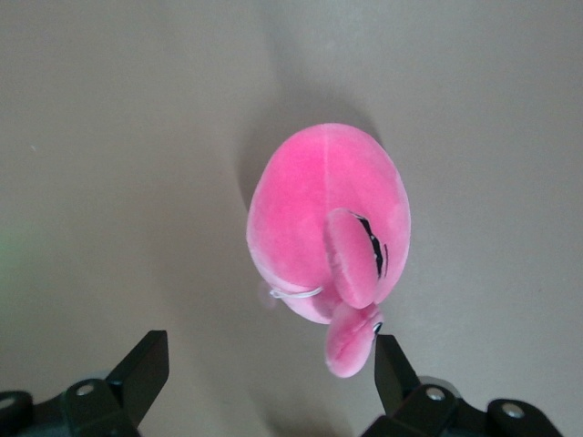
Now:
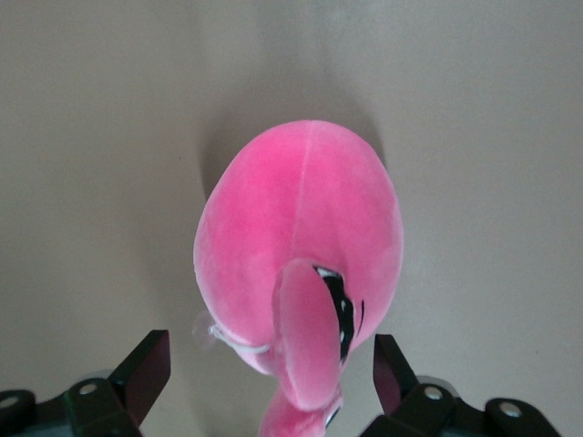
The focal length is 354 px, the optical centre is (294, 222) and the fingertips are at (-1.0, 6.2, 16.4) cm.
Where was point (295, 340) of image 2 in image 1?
[346, 252]
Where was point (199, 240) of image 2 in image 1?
[253, 224]
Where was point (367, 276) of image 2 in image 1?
[385, 225]
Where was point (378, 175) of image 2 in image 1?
[380, 155]
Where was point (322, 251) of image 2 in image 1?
[351, 207]
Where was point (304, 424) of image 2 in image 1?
[359, 327]
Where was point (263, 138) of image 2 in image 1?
[291, 141]
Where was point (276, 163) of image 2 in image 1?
[304, 155]
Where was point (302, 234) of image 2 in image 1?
[333, 199]
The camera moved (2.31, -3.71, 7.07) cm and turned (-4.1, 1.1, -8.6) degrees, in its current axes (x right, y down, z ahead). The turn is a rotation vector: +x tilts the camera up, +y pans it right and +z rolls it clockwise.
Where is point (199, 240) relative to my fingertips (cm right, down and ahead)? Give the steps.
Match in image 1: (253, 224)
Lens distortion: small
Corrected for the turn = (253, 224) rotated by (4.1, -1.1, 8.6) degrees = (248, 192)
Shift in x = 248 - 199 = 49 px
Pixels from centre = 248 - 294 = -46 px
Depth = (focal length × move right - pixels from centre × move ahead) / shift = (354 × 2.31 - (-46) × 7.07) / 49 = (817.74 - (-325.22)) / 49 = 1142.96 / 49 = 23.3 cm
Right of the camera = (x - centre x) × depth / focal length = (199 - 294) × 23.3 / 354 = -6.3 cm
Down from the camera = (y - centre y) × depth / focal length = (240 - 222) × 23.3 / 354 = 1.2 cm
From the fingertips = (right, down, depth) - fingertips = (-6.3, 1.2, 23.3) - (-1.0, 6.2, 16.4) = (-5.3, -5.0, 6.9) cm
Between the fingers? no
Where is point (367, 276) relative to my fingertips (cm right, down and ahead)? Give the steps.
Match in image 1: (385, 225)
Lens distortion: small
Corrected for the turn = (385, 225) rotated by (4.1, -1.1, 8.6) degrees = (378, 213)
Shift in y = 213 - 276 = -63 px
Pixels from centre = 213 - 222 = -9 px
Depth = (focal length × move down - pixels from centre × move ahead) / shift = (354 × (-3.71) - (-9) × 7.07) / (-63) = (-1313.34 - (-63.63)) / (-63) = -1249.71 / (-63) = 19.8 cm
Right of the camera = (x - centre x) × depth / focal length = (367 - 294) × 19.8 / 354 = 4.1 cm
Down from the camera = (y - centre y) × depth / focal length = (276 - 222) × 19.8 / 354 = 3.0 cm
From the fingertips = (right, down, depth) - fingertips = (4.1, 3.0, 19.8) - (-1.0, 6.2, 16.4) = (5.1, -3.2, 3.4) cm
Between the fingers? no
